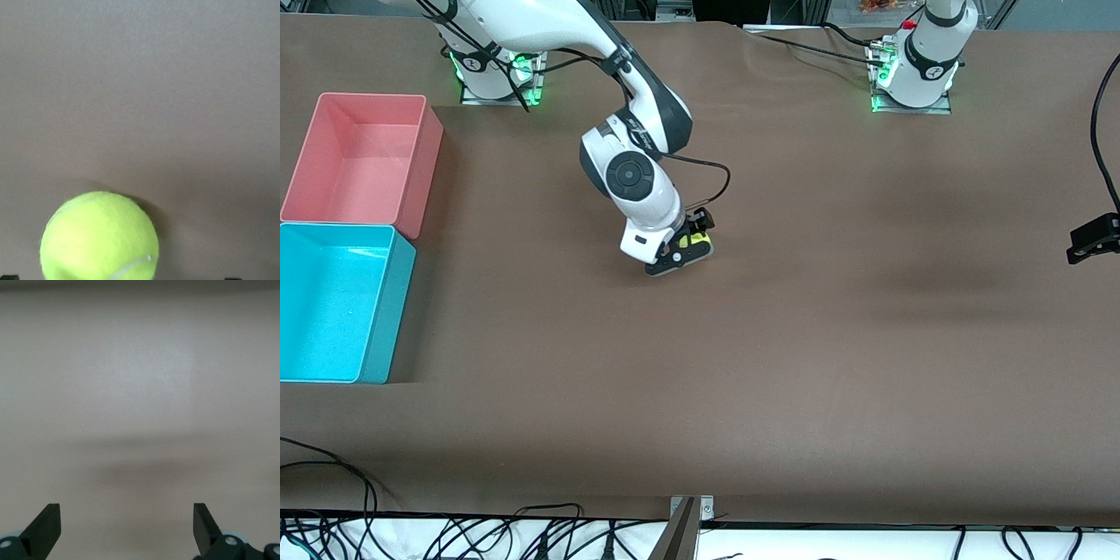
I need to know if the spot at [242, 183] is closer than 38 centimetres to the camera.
Yes
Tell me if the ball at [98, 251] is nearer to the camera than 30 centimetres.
Yes
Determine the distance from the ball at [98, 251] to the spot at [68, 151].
8 centimetres
